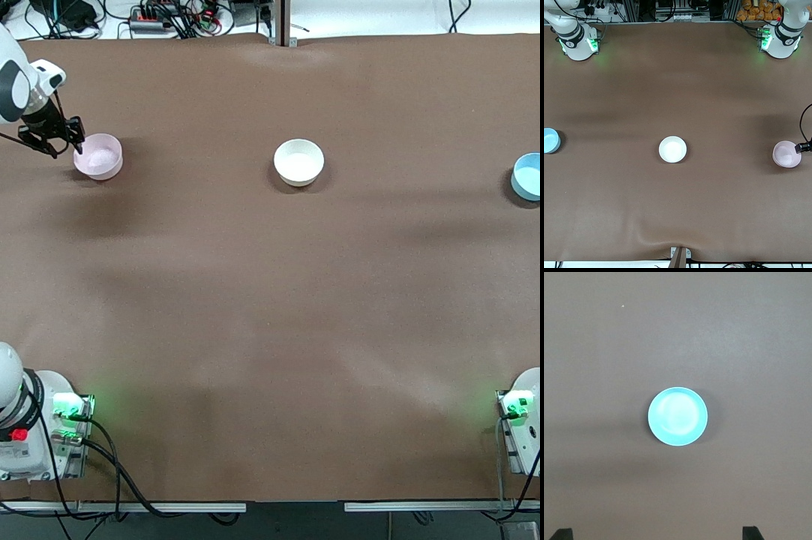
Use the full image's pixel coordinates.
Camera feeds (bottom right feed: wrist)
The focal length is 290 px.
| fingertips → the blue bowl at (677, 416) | 44.4 centimeters. |
